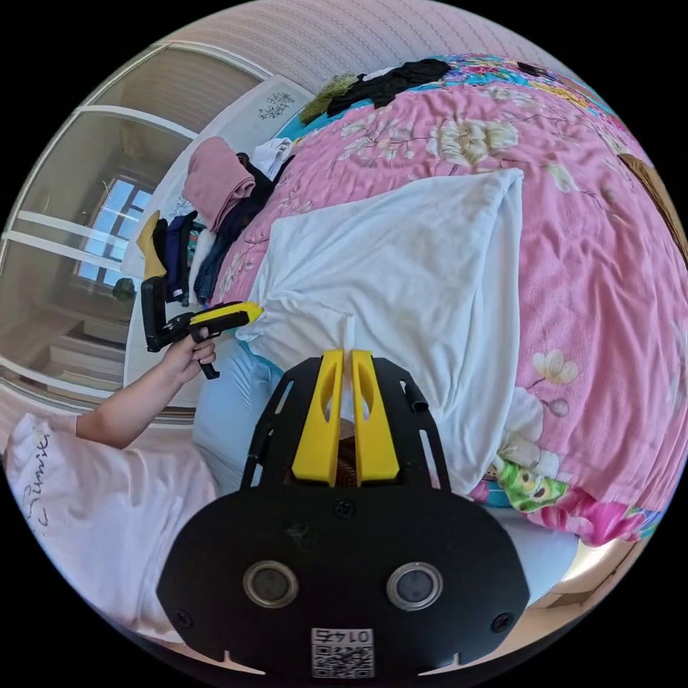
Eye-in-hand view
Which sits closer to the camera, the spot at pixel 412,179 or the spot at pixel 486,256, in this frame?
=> the spot at pixel 486,256
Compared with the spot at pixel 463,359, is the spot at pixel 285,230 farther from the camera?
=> yep
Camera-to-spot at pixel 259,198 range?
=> ~505 mm
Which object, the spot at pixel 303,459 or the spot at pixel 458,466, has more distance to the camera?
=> the spot at pixel 458,466
